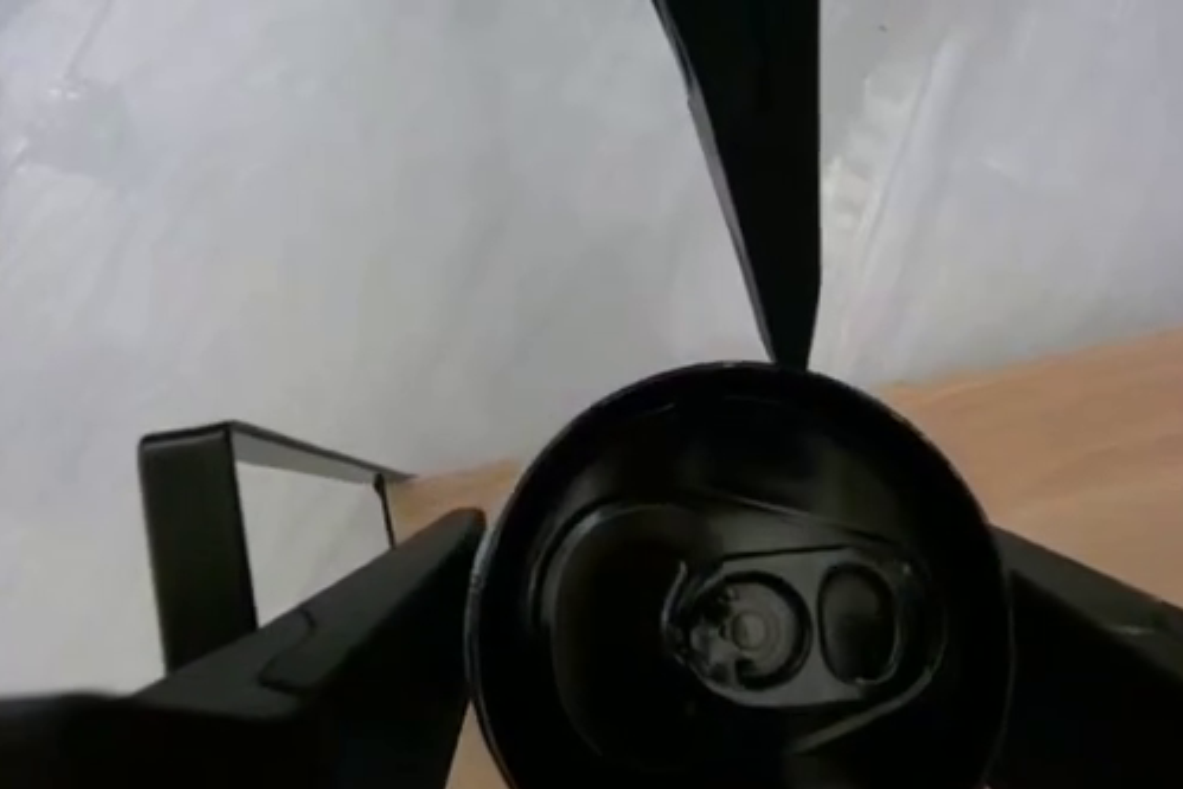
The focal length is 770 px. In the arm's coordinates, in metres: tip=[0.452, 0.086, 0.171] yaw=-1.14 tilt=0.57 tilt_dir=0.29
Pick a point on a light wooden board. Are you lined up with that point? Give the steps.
Light wooden board: at (1174, 451)
Spot straight below the gripper: (701, 559)
Offset right in the image ≈ 0.182 m
Offset up in the image ≈ 0.040 m
Image right, in the arm's axes = (cos(yaw), sin(yaw)) = (cos(-1.14), sin(-1.14)) = (0.418, -0.909)
Image up, in the arm's axes = (-sin(yaw), cos(yaw)) = (0.909, 0.418)
Move = offset right × image right + offset up × image up = 0.182 × (0.418, -0.909) + 0.040 × (0.909, 0.418) = (0.112, -0.149) m
Goal = tip + move = (0.452, 0.086) + (0.112, -0.149) = (0.564, -0.063) m
Distance to move = √(0.112² + (-0.149)²) = 0.186 m
Lined up (within 0.02 m)? 0.186 ≥ 0.02, so no
